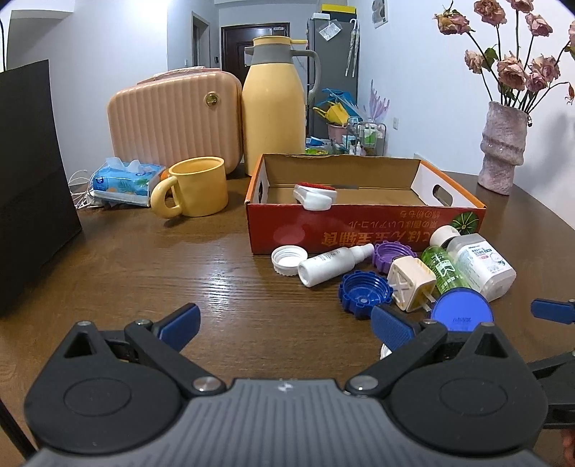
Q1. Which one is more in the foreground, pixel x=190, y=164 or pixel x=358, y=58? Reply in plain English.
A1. Going with pixel x=190, y=164.

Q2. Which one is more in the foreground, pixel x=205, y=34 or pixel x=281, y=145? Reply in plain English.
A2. Going with pixel x=281, y=145.

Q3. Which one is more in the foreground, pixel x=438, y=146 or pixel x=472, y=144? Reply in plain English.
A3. Going with pixel x=472, y=144.

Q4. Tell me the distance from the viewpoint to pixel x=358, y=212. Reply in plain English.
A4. 0.295 meters, roughly.

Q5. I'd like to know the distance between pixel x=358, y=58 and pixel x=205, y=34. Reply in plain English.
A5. Somewhere around 2.373 meters.

